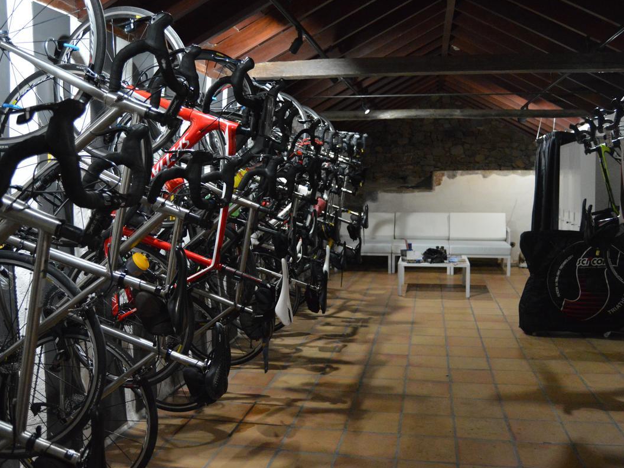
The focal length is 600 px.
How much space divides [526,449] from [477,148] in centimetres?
841

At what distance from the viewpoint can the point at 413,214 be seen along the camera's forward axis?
9.91m

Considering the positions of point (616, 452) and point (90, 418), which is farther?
point (616, 452)

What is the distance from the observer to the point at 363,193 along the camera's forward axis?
36.2 ft

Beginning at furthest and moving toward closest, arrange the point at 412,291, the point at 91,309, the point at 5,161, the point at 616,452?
the point at 412,291
the point at 616,452
the point at 91,309
the point at 5,161

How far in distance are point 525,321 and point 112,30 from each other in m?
4.20

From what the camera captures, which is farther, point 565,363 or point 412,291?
point 412,291

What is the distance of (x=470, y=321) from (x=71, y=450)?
15.8 feet

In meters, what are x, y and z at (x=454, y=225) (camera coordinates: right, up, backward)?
(2.30, 0.14, -9.69)

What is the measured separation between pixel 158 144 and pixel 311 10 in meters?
2.54

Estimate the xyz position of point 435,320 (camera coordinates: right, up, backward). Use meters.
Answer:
(1.22, -0.86, -5.96)

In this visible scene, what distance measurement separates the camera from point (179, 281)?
2278 mm

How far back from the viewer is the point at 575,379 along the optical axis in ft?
13.6

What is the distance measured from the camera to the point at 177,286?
2.28 metres

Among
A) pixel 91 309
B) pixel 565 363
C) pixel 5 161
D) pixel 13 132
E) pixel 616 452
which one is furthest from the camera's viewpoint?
pixel 565 363

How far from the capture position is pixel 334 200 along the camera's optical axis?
10.1 meters

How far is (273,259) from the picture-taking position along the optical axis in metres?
4.53

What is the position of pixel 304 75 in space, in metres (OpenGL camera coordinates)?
(-0.07, 1.41, -5.34)

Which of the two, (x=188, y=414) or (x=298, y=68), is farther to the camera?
(x=298, y=68)

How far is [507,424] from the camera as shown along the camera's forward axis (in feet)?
11.0

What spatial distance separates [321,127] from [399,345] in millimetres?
2343

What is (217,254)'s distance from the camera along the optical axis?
9.71ft

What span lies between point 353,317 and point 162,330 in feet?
13.1
